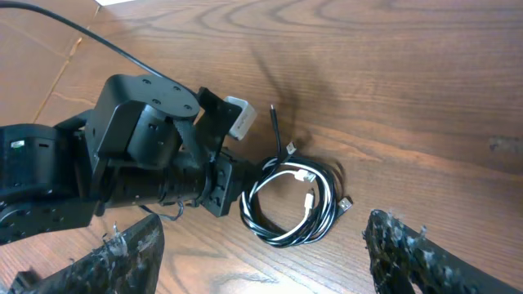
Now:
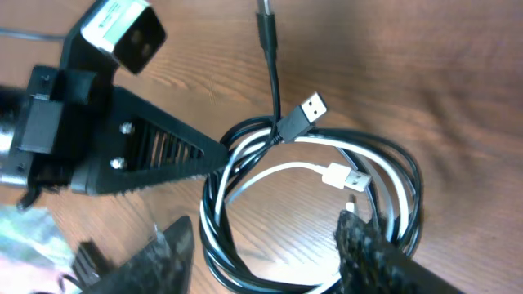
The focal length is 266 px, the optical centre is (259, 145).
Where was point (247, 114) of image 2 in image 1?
hidden
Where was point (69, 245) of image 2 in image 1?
[0, 281]
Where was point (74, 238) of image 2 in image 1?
[10, 271]
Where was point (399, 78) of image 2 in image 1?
[319, 108]
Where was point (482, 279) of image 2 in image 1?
hidden
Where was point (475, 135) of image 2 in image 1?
[367, 145]
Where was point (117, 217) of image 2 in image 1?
[67, 241]
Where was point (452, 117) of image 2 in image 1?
[353, 134]
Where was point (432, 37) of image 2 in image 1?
[340, 80]
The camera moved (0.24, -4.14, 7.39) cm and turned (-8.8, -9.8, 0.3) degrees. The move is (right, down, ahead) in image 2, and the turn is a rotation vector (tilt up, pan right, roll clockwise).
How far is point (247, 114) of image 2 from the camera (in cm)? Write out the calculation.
Match in image 1: hidden, so can't triangulate
Depth ≈ 39.8 cm
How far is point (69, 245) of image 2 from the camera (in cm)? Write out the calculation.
Match in image 1: (0, 281)
Lens distortion: small
Without the rotation = (0, 281) rotated by (8.8, 9.8, -0.3) degrees = (88, 220)
Disparity in y = 220 - 245 = -25 px
Pixels from centre = 220 - 145 = 75 px
Depth = (focal length × move down - pixels from centre × move ahead) / disparity = (266 × (-4.14) - 75 × 7.39) / (-25) = (-1101.24 - 554.25) / (-25) = -1655.49 / (-25) = 66.2 cm
